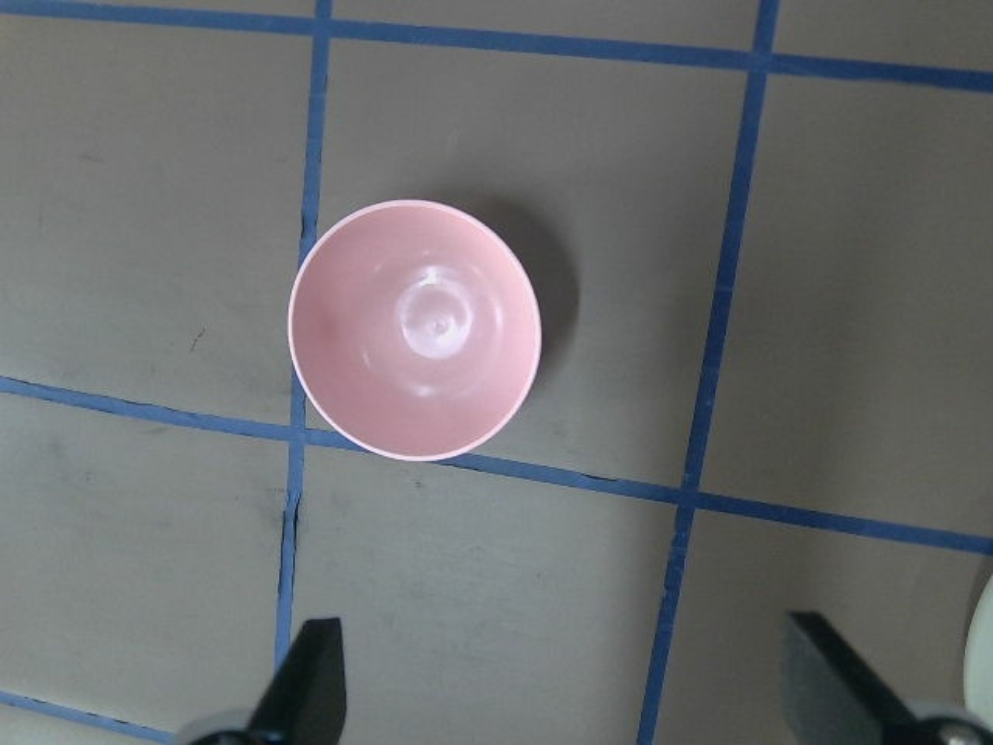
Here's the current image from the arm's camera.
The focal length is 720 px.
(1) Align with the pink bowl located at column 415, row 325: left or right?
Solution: From what I can see, left.
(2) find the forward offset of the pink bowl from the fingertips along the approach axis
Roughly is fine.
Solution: About 266 mm, forward only.
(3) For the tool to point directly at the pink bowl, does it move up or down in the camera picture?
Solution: Looks like up.
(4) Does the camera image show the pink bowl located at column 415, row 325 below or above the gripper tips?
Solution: In the camera image, the pink bowl located at column 415, row 325 is above the gripper tips.
